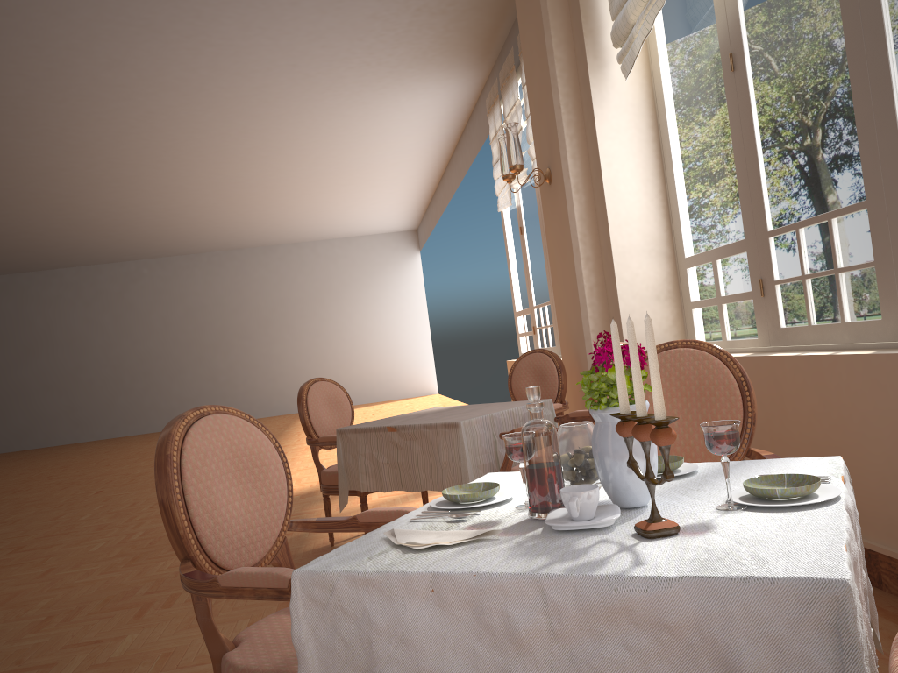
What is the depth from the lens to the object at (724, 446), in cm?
122.5
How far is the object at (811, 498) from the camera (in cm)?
125.3
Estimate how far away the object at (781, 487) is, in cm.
125.3
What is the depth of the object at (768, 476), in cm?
137.9
